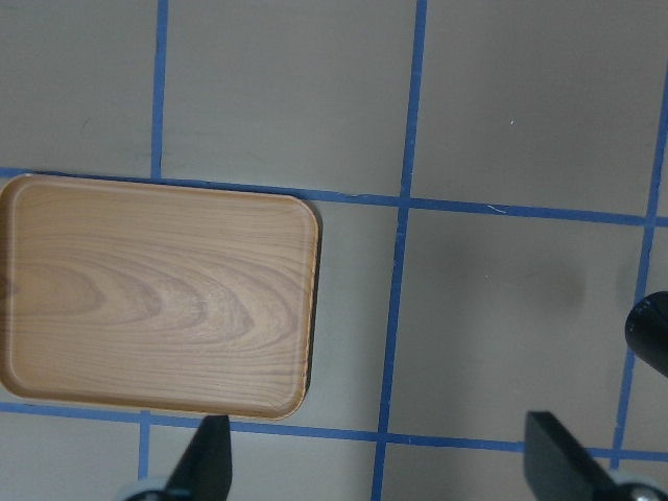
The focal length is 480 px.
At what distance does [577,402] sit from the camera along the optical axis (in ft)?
1.64

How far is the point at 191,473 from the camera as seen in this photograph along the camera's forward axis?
4.55 inches

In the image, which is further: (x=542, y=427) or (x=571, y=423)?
(x=571, y=423)

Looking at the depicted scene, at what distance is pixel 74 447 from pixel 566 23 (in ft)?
2.13

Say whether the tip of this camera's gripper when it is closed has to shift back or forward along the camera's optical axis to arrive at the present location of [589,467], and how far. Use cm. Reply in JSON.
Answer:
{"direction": "back", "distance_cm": 4.5}

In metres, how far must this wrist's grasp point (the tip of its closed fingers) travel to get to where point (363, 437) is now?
0.37

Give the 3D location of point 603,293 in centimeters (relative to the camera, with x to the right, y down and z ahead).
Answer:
(26.9, 4.2, 48.7)

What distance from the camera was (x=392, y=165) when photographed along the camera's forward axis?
475 millimetres

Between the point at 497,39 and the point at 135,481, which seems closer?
the point at 497,39

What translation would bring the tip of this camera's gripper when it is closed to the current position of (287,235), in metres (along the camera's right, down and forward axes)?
(-0.061, -0.074, 0.319)

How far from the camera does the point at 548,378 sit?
496mm

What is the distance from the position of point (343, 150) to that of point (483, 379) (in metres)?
0.27

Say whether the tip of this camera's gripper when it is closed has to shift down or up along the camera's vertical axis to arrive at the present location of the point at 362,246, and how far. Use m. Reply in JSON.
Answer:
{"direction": "up", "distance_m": 0.063}

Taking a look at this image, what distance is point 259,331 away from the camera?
489mm

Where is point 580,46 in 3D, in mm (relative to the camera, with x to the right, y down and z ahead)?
(234, -198, 463)

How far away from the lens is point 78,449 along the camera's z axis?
0.50m

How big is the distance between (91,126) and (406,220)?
322 mm

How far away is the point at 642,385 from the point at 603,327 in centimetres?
7.6

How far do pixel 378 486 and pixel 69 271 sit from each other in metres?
0.39

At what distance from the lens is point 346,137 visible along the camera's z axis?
1.550 feet

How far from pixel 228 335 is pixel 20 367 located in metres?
0.22

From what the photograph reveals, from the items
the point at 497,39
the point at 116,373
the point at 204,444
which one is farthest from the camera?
the point at 116,373

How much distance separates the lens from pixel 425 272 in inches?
19.11

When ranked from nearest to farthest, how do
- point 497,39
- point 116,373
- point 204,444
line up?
point 204,444
point 497,39
point 116,373

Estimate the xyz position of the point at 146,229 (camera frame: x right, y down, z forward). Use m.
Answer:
(-0.188, -0.023, 0.480)

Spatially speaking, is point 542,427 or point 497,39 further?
point 497,39

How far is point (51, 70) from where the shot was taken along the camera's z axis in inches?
18.38
